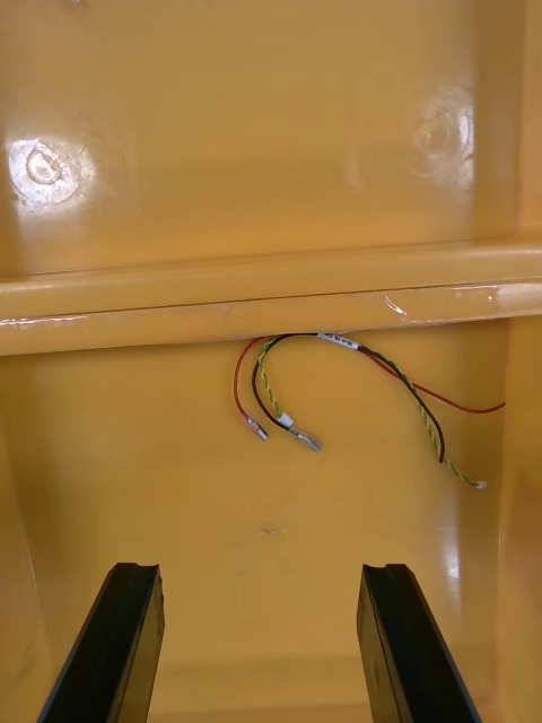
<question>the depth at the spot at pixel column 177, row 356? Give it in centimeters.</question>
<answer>It's about 25.9 centimeters away.</answer>
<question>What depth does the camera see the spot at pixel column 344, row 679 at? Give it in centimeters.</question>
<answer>Maybe 30.1 centimeters.</answer>
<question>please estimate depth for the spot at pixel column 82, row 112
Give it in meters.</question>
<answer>0.231 meters or so.</answer>
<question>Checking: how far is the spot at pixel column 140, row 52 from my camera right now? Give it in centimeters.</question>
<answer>Maybe 22.5 centimeters.</answer>
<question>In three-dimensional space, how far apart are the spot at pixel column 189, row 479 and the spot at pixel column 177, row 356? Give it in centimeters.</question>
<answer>Approximately 7.7 centimeters.</answer>
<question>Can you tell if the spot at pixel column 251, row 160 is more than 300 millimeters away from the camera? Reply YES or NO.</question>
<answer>NO</answer>
